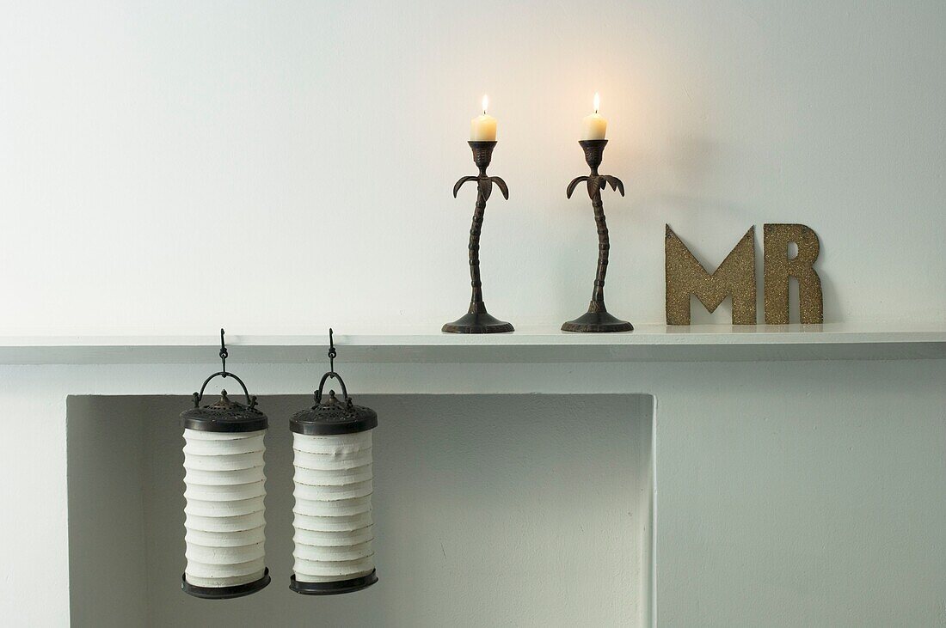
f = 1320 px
### For the log: distance between the fireplace alcove at pixel (431,512) and the hanging lantern at pixel (224,494)?
41 cm.

### Width of the hanging lantern at pixel (224,494) please.
10 cm.

### Tell me if the gold glitter letter at pixel (791,269) is wider than 3.1 cm.
Yes.

### Based on this photo, what's the distance between the palm tree shaped candlestick at pixel (604,244) and the gold glitter letter at pixel (791,269)?
27 cm.

### How long is the metal candlestick at pixel (482,194) physically?
25 cm.

### How long do you think the palm tree shaped candlestick at pixel (604,244) is?
25 cm.

